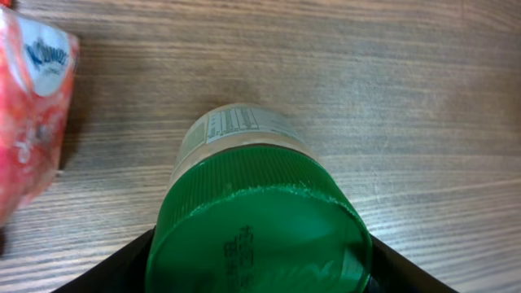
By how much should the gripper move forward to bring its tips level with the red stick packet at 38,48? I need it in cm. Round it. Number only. 2
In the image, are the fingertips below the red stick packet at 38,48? yes
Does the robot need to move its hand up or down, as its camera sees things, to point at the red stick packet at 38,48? up
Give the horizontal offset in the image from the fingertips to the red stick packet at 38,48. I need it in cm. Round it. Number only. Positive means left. 7
